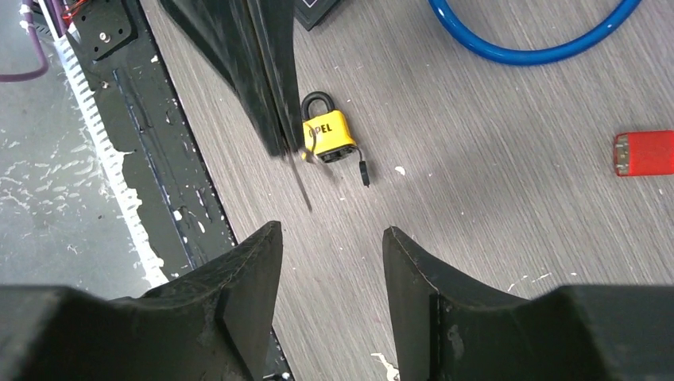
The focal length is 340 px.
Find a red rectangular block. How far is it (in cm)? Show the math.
Location: (644, 152)
Edge pixels: (643, 131), (644, 176)
Size in pixels = √((644 − 643)² + (176 − 131)²) = 45 px
Real size ≈ 3.3 cm
Depth = focal length × real size ÷ size in pixels = 340 × 3.3 ÷ 45 = 24.9 cm
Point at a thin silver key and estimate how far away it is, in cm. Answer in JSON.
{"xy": [296, 177], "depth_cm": 35.1}
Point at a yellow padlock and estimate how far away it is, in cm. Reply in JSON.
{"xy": [327, 136], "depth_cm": 31.1}
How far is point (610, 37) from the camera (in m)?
0.271
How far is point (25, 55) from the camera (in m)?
0.432
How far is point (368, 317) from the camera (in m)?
0.342
